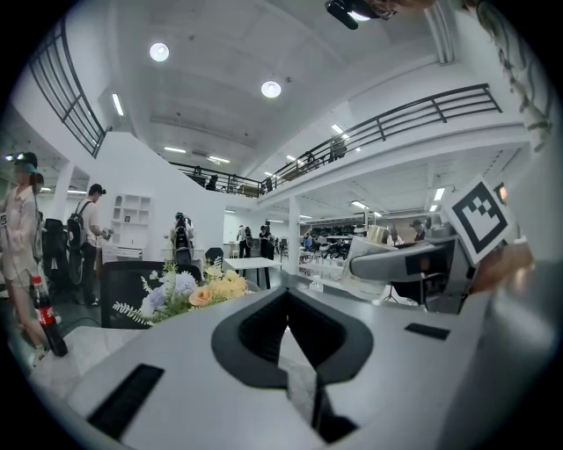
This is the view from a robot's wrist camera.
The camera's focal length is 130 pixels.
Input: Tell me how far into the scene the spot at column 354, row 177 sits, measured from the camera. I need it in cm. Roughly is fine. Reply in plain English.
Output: Around 250 cm.
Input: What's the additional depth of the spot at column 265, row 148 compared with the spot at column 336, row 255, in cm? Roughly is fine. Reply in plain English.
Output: Around 205 cm deeper.
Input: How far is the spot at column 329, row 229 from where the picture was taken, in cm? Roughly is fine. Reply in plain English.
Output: Its depth is about 302 cm.
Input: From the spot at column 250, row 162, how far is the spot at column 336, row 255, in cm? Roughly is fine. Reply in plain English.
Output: Roughly 525 cm in a straight line.
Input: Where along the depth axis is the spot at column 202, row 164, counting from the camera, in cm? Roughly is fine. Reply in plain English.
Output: That's 536 cm.
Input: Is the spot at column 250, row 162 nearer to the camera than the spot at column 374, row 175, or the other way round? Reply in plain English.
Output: The spot at column 374, row 175 is closest.
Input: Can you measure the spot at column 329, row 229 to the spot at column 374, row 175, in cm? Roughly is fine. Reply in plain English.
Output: ~156 cm
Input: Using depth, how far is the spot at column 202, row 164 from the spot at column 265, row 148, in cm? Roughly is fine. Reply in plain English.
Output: Straight line: 311 cm.
